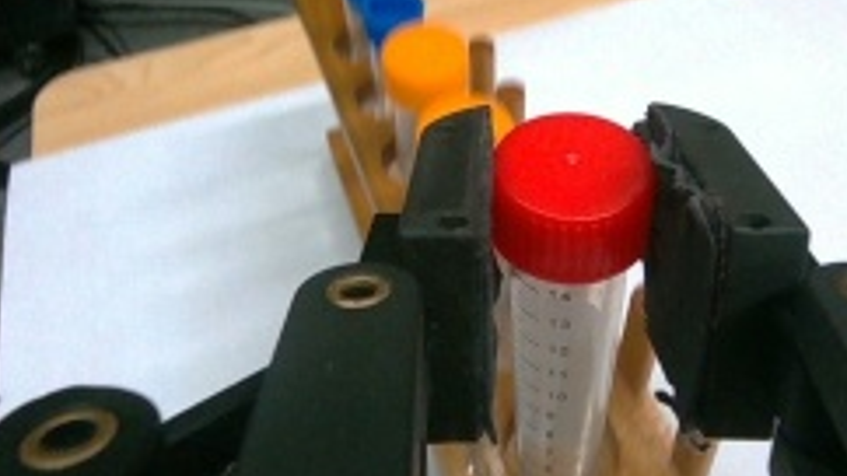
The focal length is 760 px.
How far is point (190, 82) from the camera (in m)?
0.41
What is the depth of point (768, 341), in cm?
7.4
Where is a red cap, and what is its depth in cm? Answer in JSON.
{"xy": [572, 173], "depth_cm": 8.8}
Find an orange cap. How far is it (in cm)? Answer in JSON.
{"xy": [428, 61], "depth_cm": 17.8}
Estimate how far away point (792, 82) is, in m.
0.37
